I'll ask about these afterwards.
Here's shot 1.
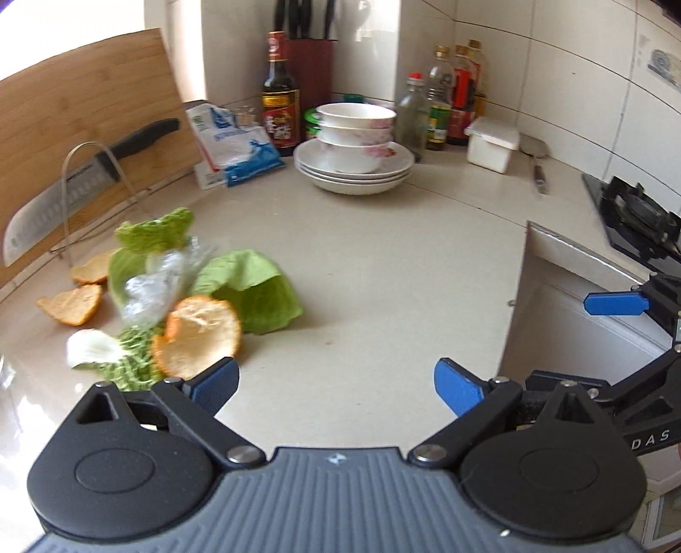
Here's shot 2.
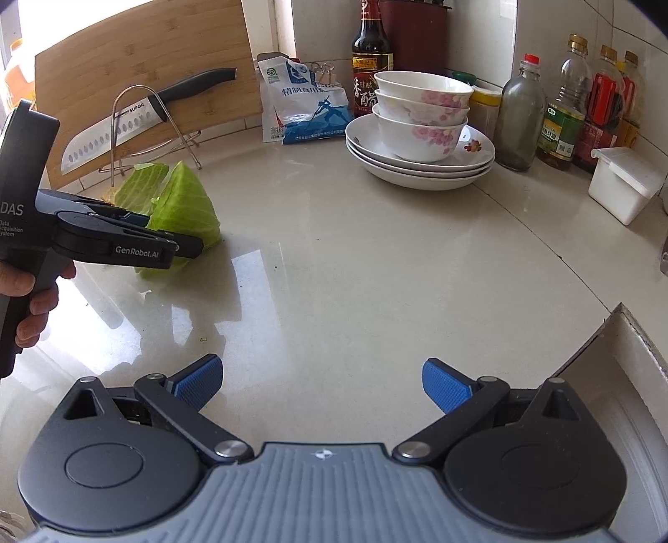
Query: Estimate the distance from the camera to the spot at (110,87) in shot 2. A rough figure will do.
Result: 30cm
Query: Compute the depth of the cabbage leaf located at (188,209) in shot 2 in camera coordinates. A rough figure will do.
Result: 23cm
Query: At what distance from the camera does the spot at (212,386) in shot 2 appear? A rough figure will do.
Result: 12cm
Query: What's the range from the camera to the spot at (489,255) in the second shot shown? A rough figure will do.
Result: 25cm
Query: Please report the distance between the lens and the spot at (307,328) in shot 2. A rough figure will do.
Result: 22cm
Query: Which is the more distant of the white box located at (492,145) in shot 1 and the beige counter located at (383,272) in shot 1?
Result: the white box
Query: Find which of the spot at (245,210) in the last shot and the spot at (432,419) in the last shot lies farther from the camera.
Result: the spot at (245,210) in the last shot
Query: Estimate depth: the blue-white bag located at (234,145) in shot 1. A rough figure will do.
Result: 45cm
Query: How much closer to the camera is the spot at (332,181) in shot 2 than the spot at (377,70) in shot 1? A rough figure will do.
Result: 17cm
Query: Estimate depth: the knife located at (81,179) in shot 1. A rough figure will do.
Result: 28cm
